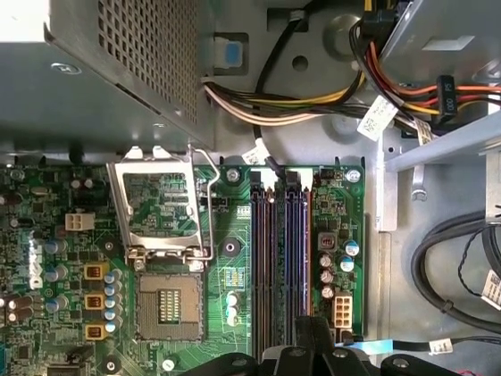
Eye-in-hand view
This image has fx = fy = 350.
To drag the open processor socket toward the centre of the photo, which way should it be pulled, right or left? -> Right
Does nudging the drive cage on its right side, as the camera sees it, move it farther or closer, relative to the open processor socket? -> Closer
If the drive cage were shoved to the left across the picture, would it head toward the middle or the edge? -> The middle
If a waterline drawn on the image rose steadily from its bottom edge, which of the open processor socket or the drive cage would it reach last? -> The drive cage
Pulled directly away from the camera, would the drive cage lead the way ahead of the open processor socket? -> No
